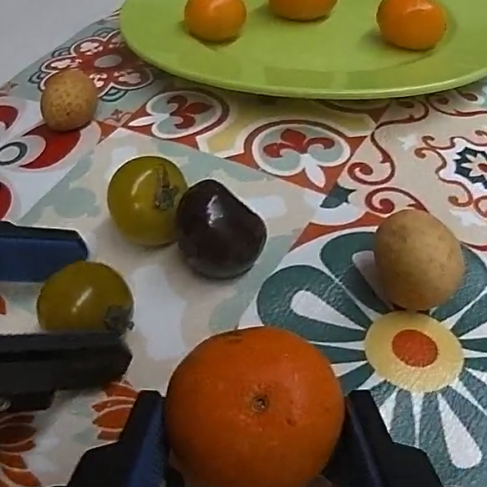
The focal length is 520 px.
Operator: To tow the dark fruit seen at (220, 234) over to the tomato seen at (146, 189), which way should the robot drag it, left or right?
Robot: left
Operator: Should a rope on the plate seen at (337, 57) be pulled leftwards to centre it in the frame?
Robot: yes
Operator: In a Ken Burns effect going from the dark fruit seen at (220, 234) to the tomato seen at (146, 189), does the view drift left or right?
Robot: left
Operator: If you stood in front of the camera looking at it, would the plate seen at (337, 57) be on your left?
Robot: yes
